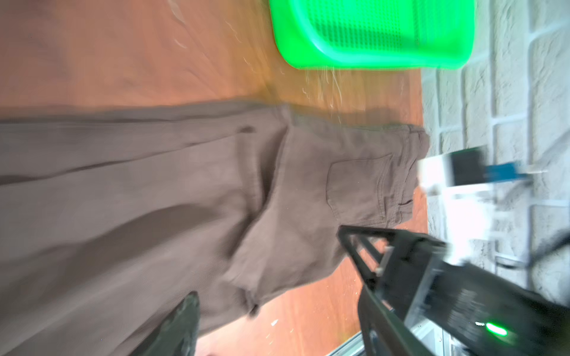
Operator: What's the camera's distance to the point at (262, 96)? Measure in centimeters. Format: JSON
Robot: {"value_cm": 28.5}
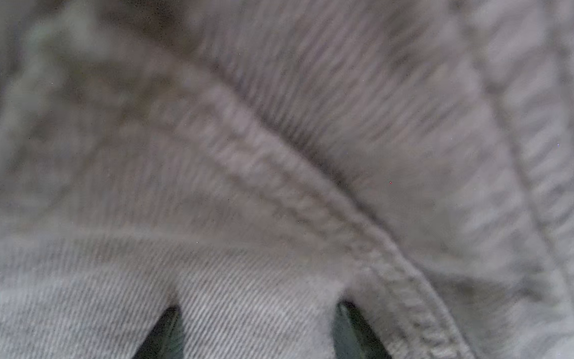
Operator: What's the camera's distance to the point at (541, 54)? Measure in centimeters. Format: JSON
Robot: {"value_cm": 6.5}
